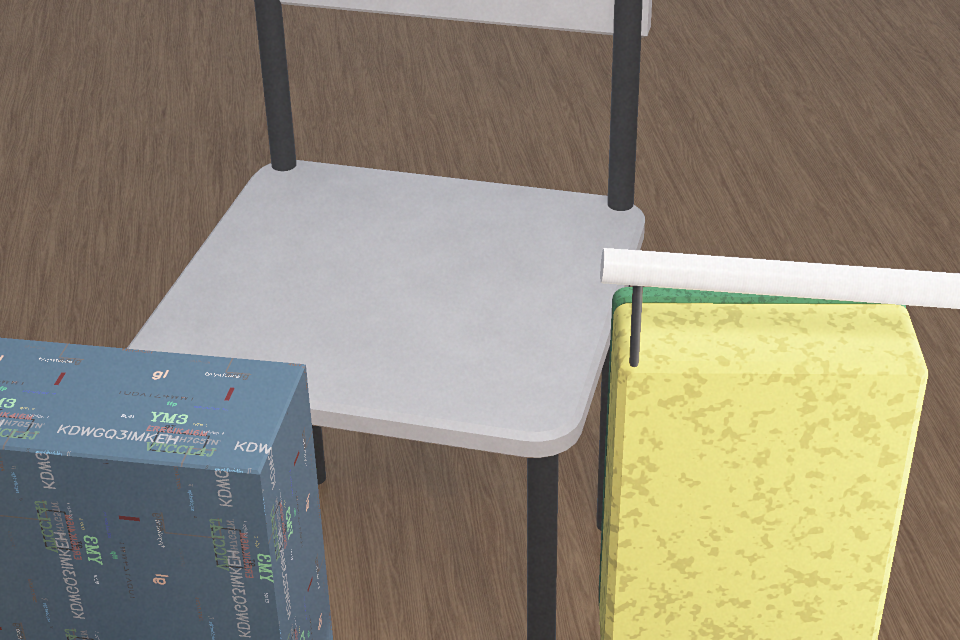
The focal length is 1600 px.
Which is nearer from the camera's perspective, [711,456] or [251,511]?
[711,456]

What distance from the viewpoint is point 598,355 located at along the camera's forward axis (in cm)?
149.4

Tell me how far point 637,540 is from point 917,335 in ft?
6.488

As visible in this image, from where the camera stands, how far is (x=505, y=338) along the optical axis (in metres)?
1.513

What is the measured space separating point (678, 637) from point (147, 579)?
167 mm

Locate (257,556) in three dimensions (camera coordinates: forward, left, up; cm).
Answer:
(47.1, 6.5, -6.9)

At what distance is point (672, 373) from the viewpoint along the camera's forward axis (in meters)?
0.366

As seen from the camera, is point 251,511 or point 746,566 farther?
point 251,511

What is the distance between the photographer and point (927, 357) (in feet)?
7.356

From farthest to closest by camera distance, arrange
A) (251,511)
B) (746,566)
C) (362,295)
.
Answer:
(362,295), (251,511), (746,566)

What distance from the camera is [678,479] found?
1.260 feet

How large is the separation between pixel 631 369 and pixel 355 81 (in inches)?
104.24

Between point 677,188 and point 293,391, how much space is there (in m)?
2.193

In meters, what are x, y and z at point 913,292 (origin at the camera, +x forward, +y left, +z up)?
(0.350, -0.094, 0.006)

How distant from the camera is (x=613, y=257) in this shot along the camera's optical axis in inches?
13.71

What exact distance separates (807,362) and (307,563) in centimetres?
21.1

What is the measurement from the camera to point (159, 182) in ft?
8.767

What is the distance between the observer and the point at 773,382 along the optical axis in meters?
0.367

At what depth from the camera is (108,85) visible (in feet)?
9.728

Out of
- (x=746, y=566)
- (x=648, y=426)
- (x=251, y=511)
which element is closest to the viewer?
(x=648, y=426)

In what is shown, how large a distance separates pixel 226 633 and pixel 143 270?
2.018m

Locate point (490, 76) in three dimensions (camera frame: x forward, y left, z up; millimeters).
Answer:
(2969, -19, 451)

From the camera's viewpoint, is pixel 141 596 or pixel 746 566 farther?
pixel 141 596
